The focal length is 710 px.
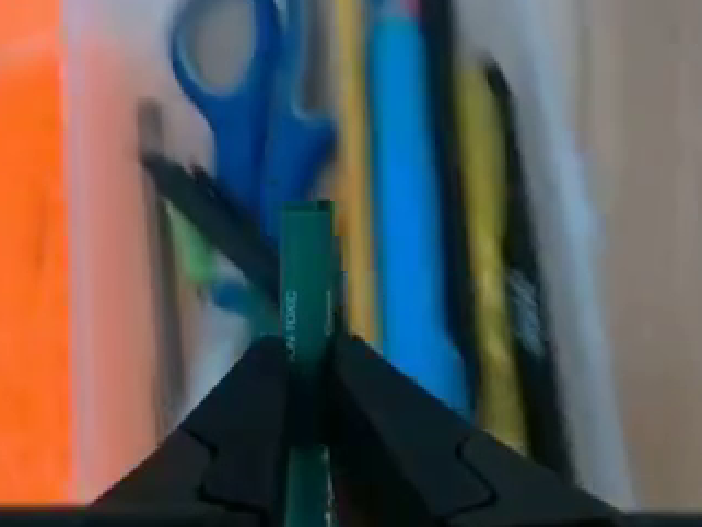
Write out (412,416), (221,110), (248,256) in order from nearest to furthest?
(412,416) < (248,256) < (221,110)

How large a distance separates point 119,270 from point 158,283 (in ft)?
0.04

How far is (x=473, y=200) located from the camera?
19.1cm

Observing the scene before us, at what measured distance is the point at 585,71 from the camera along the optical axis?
21.0cm

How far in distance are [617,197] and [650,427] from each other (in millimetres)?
60

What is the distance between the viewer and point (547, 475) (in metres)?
0.07

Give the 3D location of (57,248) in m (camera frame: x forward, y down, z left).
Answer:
(0.242, -0.005, 0.105)

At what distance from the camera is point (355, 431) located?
0.273ft

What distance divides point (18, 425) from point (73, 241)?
0.257 feet

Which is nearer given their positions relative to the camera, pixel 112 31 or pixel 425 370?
pixel 425 370

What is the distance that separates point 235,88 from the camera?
218 millimetres

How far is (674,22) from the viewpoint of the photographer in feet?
0.68

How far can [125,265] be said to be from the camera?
213 millimetres

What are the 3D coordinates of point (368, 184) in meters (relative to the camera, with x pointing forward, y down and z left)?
(0.187, -0.020, -0.004)

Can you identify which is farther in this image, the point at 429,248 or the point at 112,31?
the point at 112,31

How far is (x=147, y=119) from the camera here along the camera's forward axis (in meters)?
0.24

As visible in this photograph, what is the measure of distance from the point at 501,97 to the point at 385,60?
0.113 ft

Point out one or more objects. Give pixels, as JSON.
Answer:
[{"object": "green marker", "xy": [305, 324]}]
